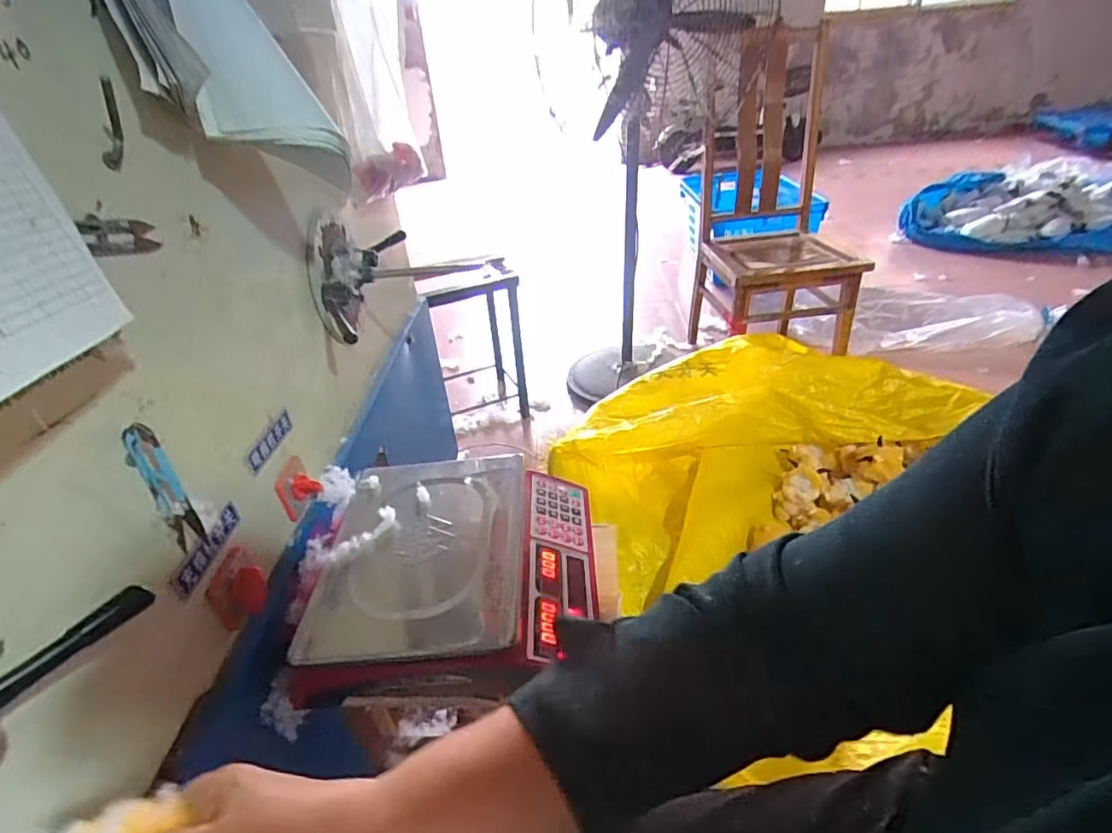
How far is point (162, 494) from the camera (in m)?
0.441
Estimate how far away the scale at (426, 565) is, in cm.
66.9
